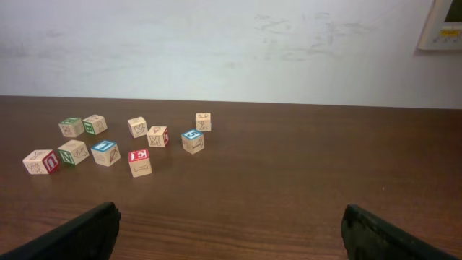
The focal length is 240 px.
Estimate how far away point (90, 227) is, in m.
0.076
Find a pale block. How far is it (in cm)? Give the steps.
Pixel: (105, 151)
Edges: (101, 142), (110, 164)
Size in pixels = sqrt((110 - 101)**2 + (164 - 142)**2) = 24 px
Physical size ~ 4.2 cm
Distance from the camera = focal length * physical size / size in pixels = 240 * 4.2 / 24 = 42.0 cm
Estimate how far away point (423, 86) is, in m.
0.555
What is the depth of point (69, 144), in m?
0.404
